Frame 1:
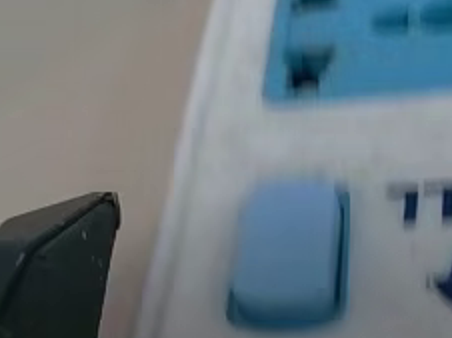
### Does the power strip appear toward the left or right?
right

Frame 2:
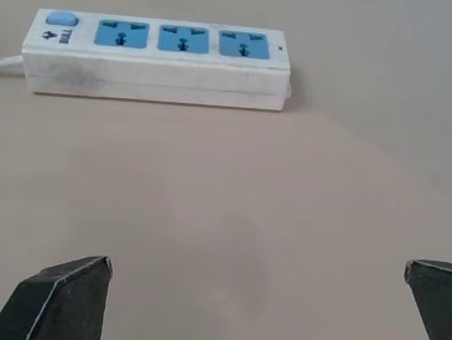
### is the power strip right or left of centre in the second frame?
left

